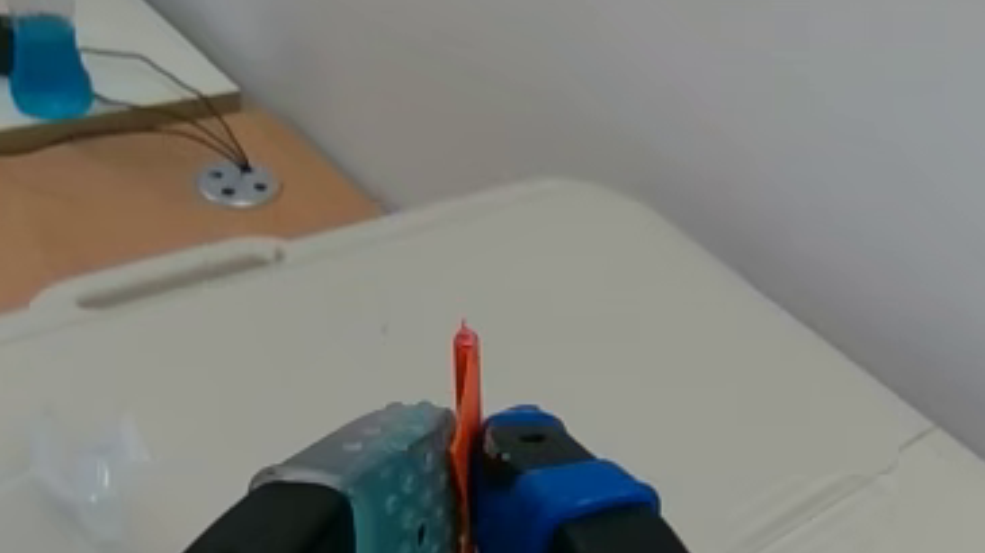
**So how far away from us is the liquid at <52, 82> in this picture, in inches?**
37.9 inches.

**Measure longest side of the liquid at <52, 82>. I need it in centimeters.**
9.2 centimeters.

